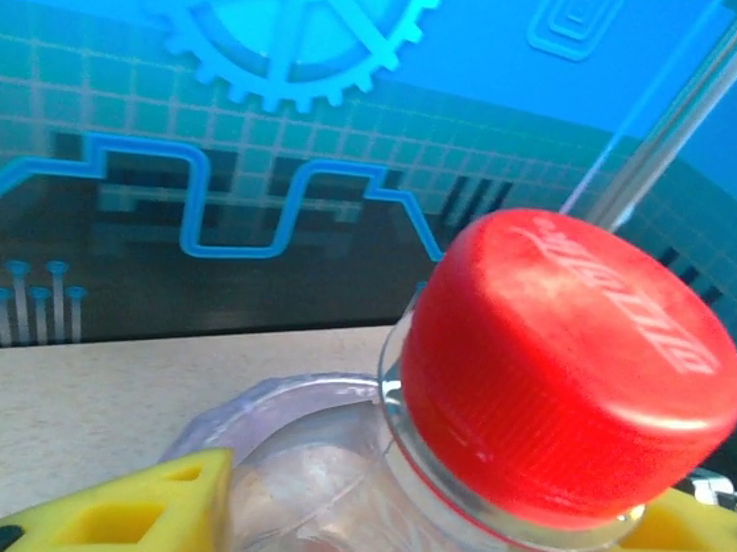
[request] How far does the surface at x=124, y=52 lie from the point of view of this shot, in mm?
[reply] 446
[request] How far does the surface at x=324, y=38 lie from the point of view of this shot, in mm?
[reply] 506
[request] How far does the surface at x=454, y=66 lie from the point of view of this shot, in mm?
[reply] 583
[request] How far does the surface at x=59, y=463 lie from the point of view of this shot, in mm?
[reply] 532
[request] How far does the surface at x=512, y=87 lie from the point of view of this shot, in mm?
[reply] 634
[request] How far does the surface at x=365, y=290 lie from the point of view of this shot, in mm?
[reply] 800
